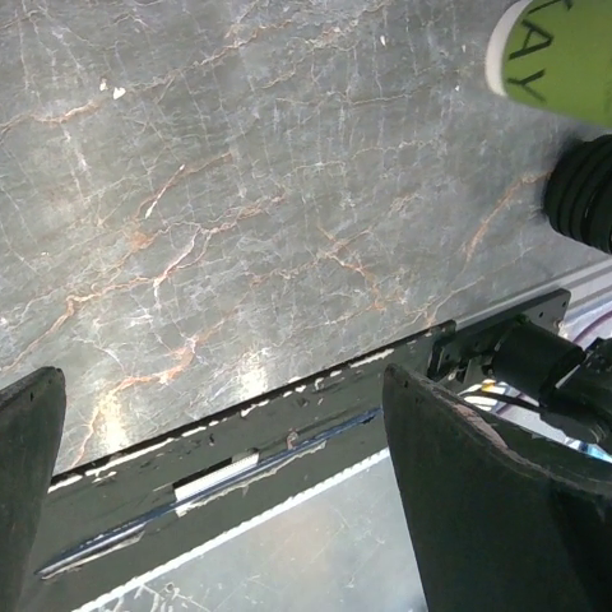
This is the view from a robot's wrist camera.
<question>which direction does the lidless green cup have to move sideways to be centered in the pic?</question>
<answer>left</answer>
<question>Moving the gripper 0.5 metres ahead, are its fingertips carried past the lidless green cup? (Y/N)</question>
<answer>Y</answer>
